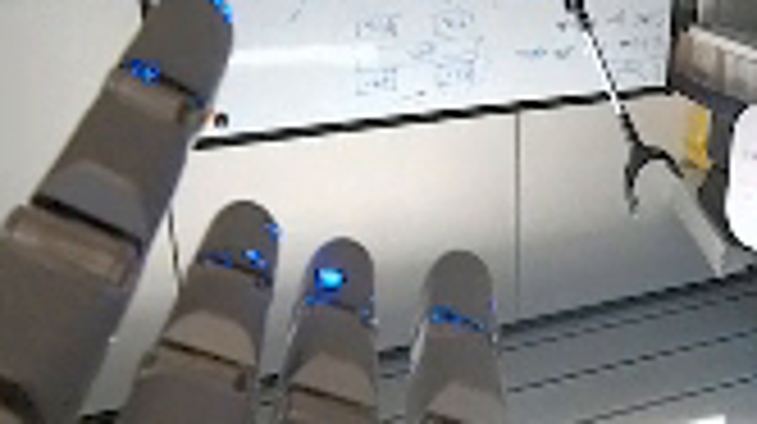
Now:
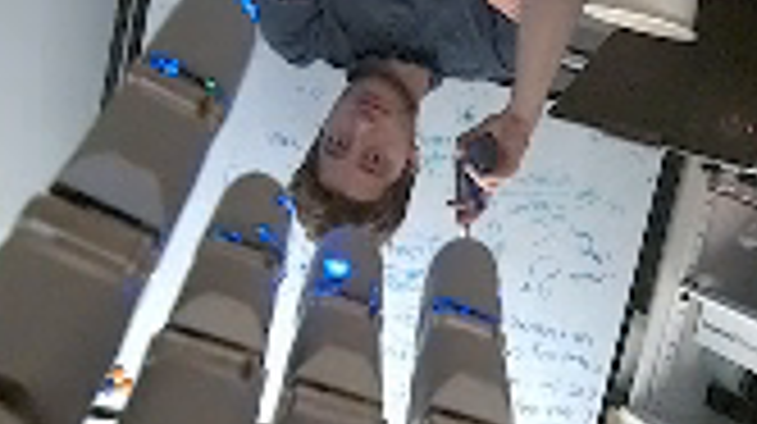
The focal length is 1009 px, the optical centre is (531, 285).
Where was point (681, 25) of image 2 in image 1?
out of view
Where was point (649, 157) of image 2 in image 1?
out of view
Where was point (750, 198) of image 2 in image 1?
out of view
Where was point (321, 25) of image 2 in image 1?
out of view
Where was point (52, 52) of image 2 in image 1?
out of view
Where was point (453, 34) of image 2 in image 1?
out of view
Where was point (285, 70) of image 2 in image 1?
out of view
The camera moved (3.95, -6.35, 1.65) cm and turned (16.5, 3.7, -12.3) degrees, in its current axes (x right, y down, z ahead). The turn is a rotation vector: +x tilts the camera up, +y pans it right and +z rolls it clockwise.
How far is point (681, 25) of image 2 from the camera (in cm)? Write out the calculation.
Same point in image 1: out of view, so can't triangulate
Depth by eye ≈ 72.2 cm
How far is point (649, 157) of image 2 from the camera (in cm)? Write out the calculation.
Same point in image 1: out of view, so can't triangulate
Depth by eye ≈ 224.4 cm
